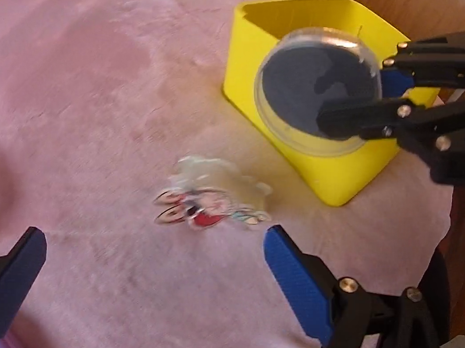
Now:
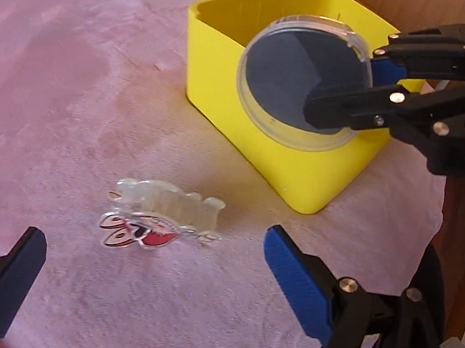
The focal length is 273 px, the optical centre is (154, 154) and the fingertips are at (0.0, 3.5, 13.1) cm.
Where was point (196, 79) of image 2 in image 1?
[235, 76]
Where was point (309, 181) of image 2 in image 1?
[331, 178]
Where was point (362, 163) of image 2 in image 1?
[381, 163]
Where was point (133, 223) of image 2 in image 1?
[189, 200]
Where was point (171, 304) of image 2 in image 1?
[218, 284]
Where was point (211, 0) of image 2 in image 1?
[255, 3]
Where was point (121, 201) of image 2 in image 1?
[176, 180]
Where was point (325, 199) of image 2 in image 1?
[349, 194]
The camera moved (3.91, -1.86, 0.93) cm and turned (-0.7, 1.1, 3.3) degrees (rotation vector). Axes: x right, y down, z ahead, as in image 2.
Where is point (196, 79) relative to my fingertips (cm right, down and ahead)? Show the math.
In image 1: (235, 76)
Lens distortion: too large to triangulate
Estimated depth ≈ 29.0 cm
Right of the camera ≈ 4.6 cm
Down from the camera ≈ -8.3 cm
Offset = (right, down, depth) - fingertips = (4.6, -8.3, 29.0) - (0.0, 3.5, 13.1) = (4.6, -11.8, 15.9) cm
Is that point where the fingertips would close? no
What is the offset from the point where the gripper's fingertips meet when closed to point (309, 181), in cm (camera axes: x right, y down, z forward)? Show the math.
In image 1: (331, 178)
Lens distortion: too large to triangulate
Estimated depth ≈ 20.4 cm
Right of the camera ≈ 13.1 cm
Down from the camera ≈ 2.3 cm
Offset = (right, down, depth) - fingertips = (13.1, 2.3, 20.4) - (0.0, 3.5, 13.1) = (13.1, -1.2, 7.3) cm
Is that point where the fingertips would close? no
